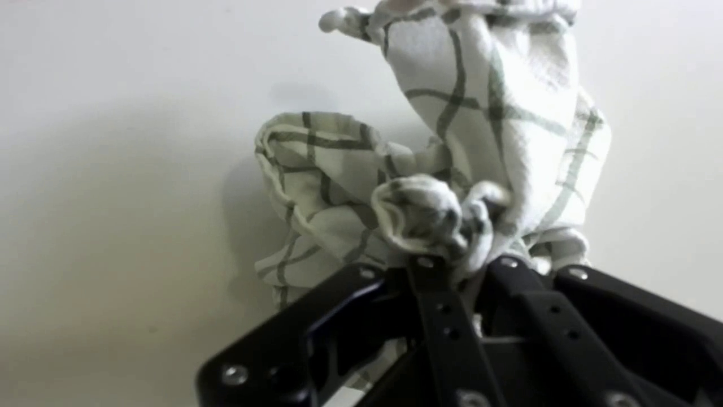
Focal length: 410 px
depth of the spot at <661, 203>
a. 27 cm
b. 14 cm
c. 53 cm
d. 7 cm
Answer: a.
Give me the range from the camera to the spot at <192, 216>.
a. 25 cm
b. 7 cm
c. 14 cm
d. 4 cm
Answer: a.
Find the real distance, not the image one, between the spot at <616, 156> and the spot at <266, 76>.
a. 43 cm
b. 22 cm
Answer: b.
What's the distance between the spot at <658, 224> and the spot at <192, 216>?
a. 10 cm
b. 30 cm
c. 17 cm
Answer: b.
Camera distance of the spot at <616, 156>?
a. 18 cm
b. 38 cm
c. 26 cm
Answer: c.
